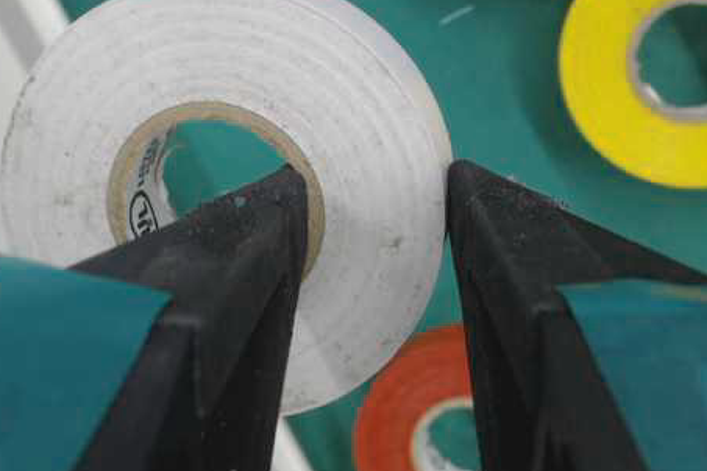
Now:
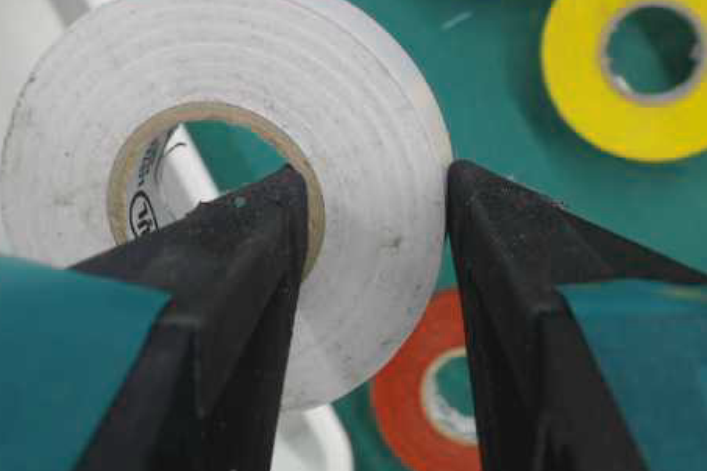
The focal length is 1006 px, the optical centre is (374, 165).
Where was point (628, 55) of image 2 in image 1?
[660, 60]
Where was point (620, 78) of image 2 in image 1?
[650, 88]
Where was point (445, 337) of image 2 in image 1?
[443, 385]
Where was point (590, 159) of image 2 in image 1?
[612, 182]
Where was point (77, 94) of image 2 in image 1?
moved
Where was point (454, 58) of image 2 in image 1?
[453, 60]
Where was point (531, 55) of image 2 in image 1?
[544, 58]
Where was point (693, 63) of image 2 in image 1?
out of view
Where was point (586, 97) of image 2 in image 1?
[610, 112]
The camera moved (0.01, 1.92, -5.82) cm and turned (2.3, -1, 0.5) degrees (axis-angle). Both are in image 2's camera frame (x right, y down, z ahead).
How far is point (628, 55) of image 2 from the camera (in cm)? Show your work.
Same point in image 1: (660, 60)
Lens distortion: small
Corrected for the turn = (660, 60) rotated by (-2.3, 1, -0.5) degrees = (677, 98)
Parallax in x = 677 - 628 = 49 px
Pixels from centre = 677 - 374 = 303 px
Depth = (focal length * move right - pixels from centre * move ahead) / parallax = (1006 * 0.01 - 303 * (-5.82)) / 49 = (10.06 - (-1763.46)) / 49 = 1773.52 / 49 = 36.2 cm
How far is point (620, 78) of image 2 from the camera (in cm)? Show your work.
Same point in image 1: (650, 88)
Lens distortion: small
Corrected for the turn = (650, 88) rotated by (-2.3, 1, -0.5) degrees = (668, 126)
Parallax in x = 668 - 620 = 48 px
Pixels from centre = 668 - 374 = 294 px
Depth = (focal length * move right - pixels from centre * move ahead) / parallax = (1006 * 0.01 - 294 * (-5.82)) / 48 = (10.06 - (-1711.08)) / 48 = 1721.14 / 48 = 35.9 cm
